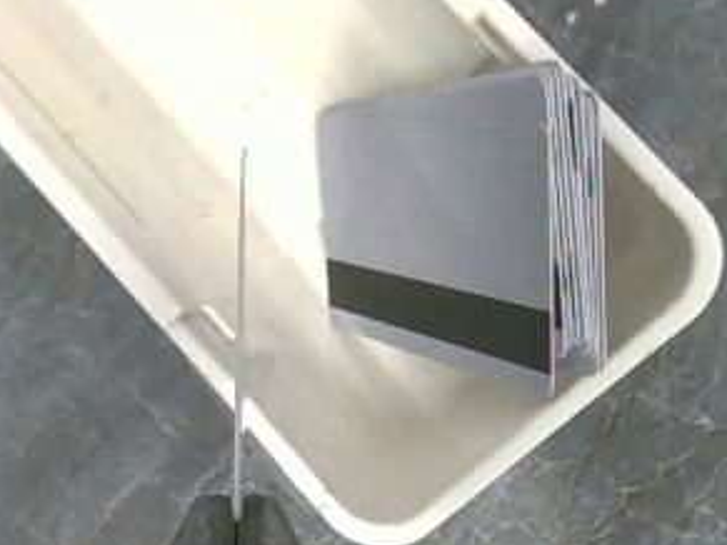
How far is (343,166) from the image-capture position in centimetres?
27.0

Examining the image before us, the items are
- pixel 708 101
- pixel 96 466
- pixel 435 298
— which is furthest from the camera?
pixel 96 466

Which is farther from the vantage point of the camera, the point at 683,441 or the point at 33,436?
the point at 33,436

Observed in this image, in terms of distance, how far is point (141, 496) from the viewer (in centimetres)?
30.7

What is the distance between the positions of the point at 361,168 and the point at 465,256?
0.05 meters

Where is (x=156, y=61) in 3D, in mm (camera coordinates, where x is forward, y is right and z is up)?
(289, -56, 56)

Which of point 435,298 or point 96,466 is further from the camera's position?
point 96,466

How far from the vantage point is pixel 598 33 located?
269 mm

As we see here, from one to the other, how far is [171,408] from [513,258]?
5.02 inches

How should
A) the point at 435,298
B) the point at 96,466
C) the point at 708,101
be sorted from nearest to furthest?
the point at 435,298 < the point at 708,101 < the point at 96,466

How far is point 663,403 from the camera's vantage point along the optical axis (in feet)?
0.90

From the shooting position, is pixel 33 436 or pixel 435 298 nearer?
pixel 435 298

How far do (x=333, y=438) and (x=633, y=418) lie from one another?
0.08 metres

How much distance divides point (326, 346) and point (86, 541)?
9.8cm

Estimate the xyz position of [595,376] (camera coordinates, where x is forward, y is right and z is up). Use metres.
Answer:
(0.215, 0.044, -0.021)

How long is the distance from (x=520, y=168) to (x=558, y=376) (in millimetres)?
41

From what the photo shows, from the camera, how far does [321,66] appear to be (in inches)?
11.03

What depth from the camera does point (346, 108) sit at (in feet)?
0.88

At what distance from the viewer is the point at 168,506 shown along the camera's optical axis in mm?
306

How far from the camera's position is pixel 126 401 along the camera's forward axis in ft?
1.00

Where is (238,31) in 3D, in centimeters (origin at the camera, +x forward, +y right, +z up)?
(28.4, -3.3, 6.1)

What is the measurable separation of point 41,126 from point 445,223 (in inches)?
3.73

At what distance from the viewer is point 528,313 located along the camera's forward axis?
21.2 cm
